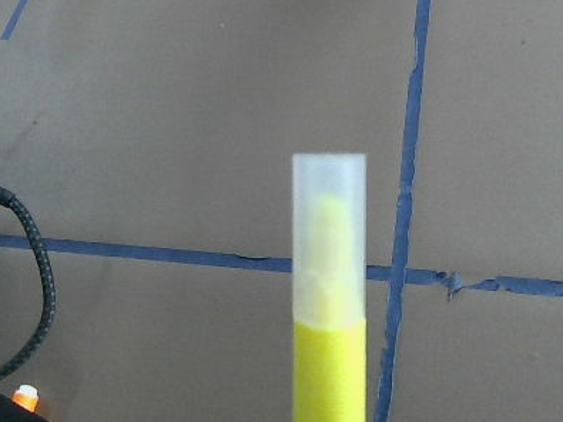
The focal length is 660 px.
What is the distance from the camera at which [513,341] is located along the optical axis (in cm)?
38.6

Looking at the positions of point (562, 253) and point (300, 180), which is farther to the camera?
point (562, 253)

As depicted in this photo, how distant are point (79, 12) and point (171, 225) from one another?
0.270m

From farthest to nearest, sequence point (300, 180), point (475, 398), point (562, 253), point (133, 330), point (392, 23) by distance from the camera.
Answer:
point (392, 23)
point (133, 330)
point (562, 253)
point (475, 398)
point (300, 180)

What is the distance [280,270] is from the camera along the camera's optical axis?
1.452 feet

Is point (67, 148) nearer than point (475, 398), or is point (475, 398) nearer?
point (475, 398)

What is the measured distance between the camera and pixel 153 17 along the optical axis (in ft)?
1.931

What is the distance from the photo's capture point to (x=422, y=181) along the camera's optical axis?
1.463ft

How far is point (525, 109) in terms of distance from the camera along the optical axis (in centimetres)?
45.2

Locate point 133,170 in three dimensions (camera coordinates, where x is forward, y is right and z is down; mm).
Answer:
(514, -116, -32)

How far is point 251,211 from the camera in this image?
1.541 ft

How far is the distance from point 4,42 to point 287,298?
399 millimetres

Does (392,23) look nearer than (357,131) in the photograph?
No

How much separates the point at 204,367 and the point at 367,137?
0.194 metres

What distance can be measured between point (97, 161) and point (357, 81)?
21.6 centimetres

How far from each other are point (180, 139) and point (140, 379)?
18.6 cm

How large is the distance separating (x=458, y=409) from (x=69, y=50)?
449mm

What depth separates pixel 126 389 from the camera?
43.2 cm

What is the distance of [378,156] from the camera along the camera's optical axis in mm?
464

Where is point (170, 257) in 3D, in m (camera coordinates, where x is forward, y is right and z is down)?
(0.469, -0.079, 0.033)

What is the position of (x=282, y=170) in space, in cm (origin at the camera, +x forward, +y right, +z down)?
(47.8, 0.1, -3.0)

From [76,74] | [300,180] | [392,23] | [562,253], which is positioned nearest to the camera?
[300,180]

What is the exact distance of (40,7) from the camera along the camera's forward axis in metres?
0.636
